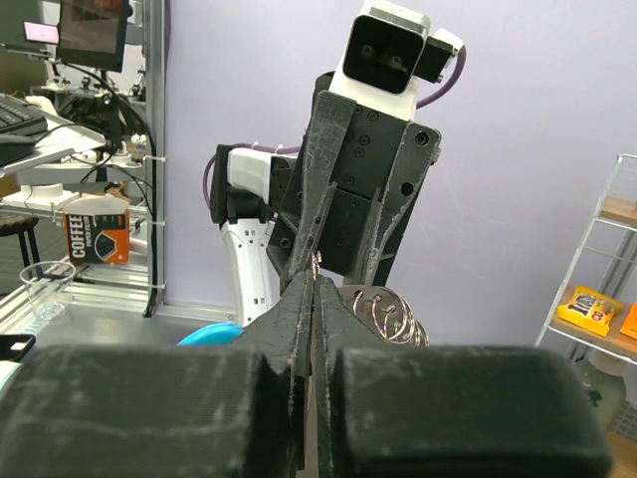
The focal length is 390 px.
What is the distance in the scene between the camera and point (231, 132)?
0.74 metres

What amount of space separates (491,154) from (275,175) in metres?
0.55

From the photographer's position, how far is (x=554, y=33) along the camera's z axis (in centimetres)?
69.1

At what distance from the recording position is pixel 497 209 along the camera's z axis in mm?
815

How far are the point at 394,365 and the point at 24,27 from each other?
5456mm

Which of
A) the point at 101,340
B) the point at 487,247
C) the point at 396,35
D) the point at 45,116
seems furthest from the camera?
the point at 487,247

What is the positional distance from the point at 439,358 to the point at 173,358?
0.92 inches

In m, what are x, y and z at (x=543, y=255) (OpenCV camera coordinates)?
(0.497, 0.037, 0.858)

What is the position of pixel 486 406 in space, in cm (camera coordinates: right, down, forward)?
(1.4, 1.4, 3.2)

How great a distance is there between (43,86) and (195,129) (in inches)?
179.99

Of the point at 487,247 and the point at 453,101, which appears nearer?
the point at 453,101

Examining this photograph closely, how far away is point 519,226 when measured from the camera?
2.726 ft

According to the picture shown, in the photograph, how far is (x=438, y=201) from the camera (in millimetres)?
807

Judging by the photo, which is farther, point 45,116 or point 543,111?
point 543,111

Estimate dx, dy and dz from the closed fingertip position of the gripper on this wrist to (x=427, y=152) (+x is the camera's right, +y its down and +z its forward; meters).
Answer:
(0.063, -0.066, 0.068)

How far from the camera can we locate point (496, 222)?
32.57 inches

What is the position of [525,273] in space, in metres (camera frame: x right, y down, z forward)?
(0.463, 0.078, 0.874)

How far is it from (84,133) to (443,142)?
0.62m

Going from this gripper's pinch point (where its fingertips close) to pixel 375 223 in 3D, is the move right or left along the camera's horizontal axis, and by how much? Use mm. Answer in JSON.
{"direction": "right", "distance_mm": 34}

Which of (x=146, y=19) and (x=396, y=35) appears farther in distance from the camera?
(x=146, y=19)

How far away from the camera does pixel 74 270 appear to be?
93.2cm

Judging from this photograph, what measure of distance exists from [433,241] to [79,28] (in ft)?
2.46

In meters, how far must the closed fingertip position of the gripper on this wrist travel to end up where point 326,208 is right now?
0.09

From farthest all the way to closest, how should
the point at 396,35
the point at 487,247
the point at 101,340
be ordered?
the point at 487,247, the point at 101,340, the point at 396,35

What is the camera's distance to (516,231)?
0.83m

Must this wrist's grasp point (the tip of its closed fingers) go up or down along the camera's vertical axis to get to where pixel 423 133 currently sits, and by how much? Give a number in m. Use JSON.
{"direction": "up", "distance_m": 0.078}

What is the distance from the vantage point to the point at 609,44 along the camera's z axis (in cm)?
69.8
